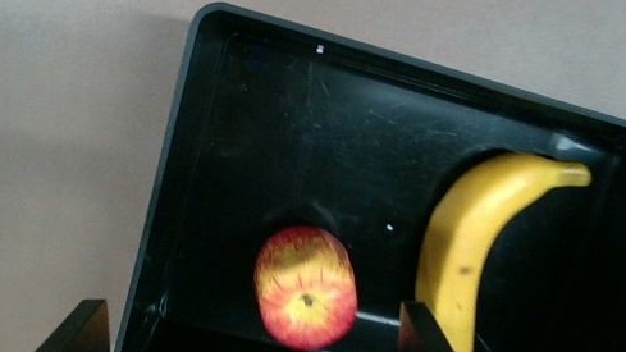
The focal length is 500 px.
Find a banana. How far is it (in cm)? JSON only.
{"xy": [470, 238], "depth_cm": 33.2}
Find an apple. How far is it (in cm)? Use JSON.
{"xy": [306, 287], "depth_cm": 30.6}
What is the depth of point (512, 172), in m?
0.33
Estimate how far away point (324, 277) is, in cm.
30.6
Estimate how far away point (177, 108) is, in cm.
24.4
